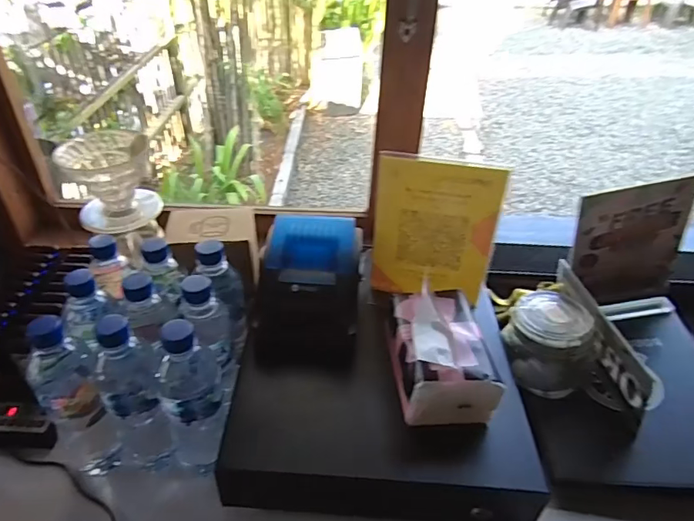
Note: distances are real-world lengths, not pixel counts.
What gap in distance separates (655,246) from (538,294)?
0.18 meters

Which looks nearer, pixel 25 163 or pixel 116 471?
pixel 116 471

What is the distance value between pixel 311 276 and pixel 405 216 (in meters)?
0.14

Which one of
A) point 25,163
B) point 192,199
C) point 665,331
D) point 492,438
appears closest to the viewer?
point 492,438

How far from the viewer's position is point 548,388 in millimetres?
658

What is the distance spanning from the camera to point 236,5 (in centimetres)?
255.7

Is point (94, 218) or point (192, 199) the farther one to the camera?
point (192, 199)

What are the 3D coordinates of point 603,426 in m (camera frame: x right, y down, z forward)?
(0.308, 0.201, 0.619)

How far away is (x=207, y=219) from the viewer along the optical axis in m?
0.66

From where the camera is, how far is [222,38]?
262.2 centimetres

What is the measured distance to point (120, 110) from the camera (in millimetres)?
2568

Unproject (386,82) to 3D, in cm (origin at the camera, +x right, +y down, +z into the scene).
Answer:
(5.6, -25.9, 72.1)

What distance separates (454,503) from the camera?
0.52 meters

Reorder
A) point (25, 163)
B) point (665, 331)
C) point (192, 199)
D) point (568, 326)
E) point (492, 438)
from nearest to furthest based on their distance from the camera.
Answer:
point (492, 438), point (568, 326), point (665, 331), point (25, 163), point (192, 199)

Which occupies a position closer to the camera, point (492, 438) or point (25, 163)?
point (492, 438)

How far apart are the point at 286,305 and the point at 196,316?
10.9 cm

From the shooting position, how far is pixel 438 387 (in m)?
0.50

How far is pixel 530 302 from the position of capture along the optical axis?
2.163 ft

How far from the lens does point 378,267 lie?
0.68 m

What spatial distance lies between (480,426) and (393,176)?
0.30 m

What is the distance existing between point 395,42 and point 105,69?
2.21 metres

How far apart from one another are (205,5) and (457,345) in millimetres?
2648

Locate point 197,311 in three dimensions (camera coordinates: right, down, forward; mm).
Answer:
(-164, 56, 522)
